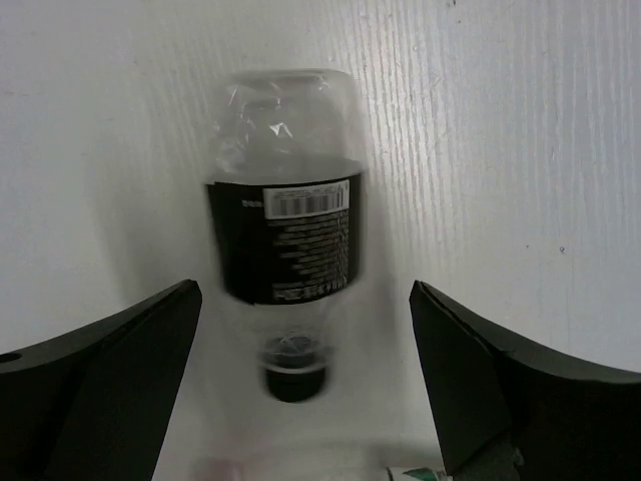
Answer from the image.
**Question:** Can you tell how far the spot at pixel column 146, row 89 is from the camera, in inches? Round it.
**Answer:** 7

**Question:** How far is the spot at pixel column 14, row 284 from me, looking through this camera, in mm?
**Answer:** 204

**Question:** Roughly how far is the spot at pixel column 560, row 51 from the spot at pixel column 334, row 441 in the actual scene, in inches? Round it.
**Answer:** 9

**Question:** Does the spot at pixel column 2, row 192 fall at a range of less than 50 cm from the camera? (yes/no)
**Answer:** Yes

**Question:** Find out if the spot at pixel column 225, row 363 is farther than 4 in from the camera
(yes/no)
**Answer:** Yes

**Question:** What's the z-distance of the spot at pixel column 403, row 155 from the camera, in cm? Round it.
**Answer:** 18

